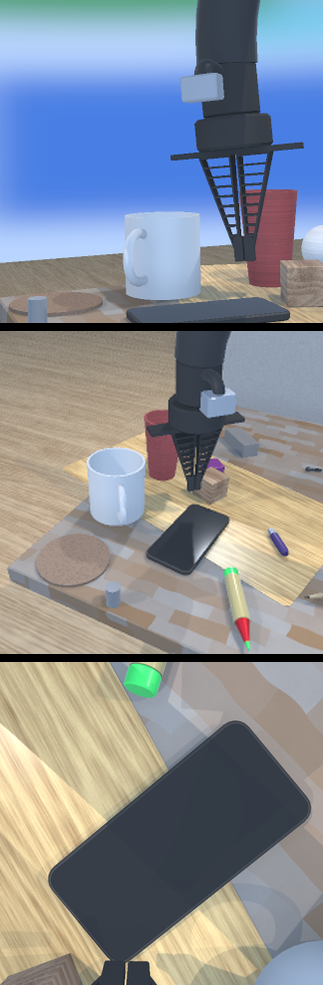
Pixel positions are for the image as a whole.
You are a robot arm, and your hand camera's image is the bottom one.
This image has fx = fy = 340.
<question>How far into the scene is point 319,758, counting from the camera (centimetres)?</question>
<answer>19.9 centimetres.</answer>
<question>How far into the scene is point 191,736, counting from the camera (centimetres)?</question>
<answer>19.9 centimetres.</answer>
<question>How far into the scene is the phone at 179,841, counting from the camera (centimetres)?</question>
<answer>19.2 centimetres.</answer>
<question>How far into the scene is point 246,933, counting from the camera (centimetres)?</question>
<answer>20.2 centimetres.</answer>
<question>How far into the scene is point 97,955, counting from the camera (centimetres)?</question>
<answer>20.3 centimetres.</answer>
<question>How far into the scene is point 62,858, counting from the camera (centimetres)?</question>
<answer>20.1 centimetres.</answer>
